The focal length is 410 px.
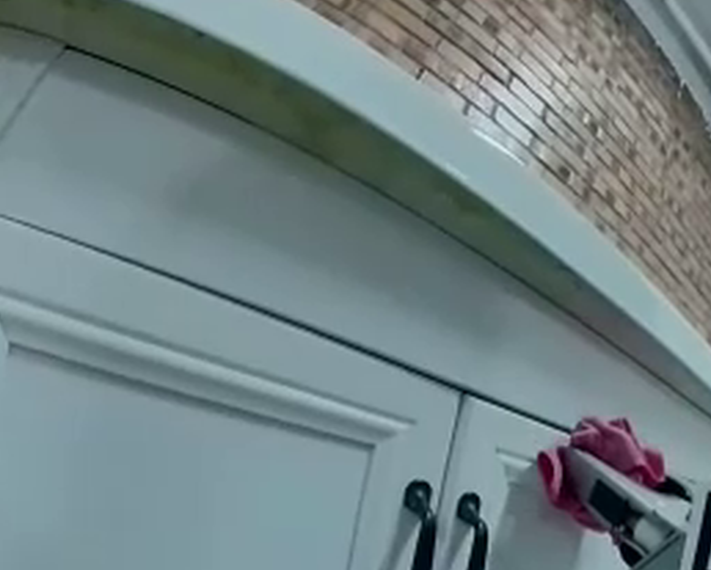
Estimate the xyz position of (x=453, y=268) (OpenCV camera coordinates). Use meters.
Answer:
(0.061, -0.012, 0.276)

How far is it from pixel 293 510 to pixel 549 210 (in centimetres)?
23.8

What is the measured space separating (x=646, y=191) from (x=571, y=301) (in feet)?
4.029

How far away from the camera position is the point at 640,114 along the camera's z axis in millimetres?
1292

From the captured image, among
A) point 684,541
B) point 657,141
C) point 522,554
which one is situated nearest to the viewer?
point 684,541

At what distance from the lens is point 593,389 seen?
30.0cm

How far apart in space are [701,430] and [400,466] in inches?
15.57

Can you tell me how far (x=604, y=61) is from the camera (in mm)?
1261

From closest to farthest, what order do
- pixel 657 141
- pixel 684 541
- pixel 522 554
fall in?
pixel 684 541, pixel 522 554, pixel 657 141

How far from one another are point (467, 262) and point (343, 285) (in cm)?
8.6

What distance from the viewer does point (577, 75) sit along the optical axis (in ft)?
3.839

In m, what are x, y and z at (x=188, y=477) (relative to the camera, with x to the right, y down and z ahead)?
(-0.086, 0.085, 0.200)

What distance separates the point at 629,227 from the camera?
3.667 feet

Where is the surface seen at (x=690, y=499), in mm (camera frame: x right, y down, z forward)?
(224, 138, 195)

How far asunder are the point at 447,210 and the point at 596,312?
0.143 metres

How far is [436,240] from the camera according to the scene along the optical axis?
10.89 inches

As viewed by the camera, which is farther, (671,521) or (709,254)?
(709,254)

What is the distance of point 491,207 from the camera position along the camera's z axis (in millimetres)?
247

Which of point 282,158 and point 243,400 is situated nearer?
point 243,400

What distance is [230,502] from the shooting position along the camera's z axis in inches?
7.93

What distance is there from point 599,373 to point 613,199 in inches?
39.84

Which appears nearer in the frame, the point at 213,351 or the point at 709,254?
the point at 213,351

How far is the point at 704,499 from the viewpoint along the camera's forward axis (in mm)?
135
